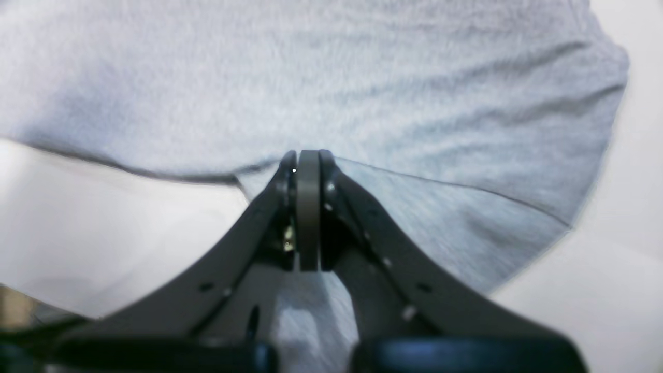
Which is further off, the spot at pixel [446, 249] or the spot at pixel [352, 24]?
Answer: The spot at pixel [352, 24]
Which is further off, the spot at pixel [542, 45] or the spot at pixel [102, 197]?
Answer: The spot at pixel [542, 45]
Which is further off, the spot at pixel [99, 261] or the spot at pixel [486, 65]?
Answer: The spot at pixel [486, 65]
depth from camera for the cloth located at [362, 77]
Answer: 20.9 centimeters
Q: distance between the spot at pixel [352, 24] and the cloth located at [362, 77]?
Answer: 4.6 centimeters
